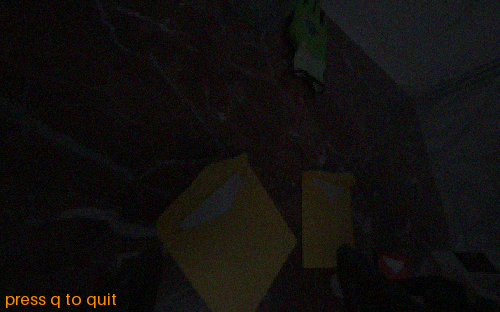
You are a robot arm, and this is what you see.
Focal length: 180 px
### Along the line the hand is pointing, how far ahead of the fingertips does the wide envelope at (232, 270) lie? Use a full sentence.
The axial distance from the jaws to the wide envelope at (232, 270) is 1.5 inches.

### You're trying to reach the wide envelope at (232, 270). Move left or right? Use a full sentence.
To grasp the wide envelope at (232, 270), the jaws have to slide left.

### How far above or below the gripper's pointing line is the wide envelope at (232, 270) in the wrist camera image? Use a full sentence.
In the wrist view, the vertical jog that puts the tool tip in line with the wide envelope at (232, 270) is 3.0 inches down.

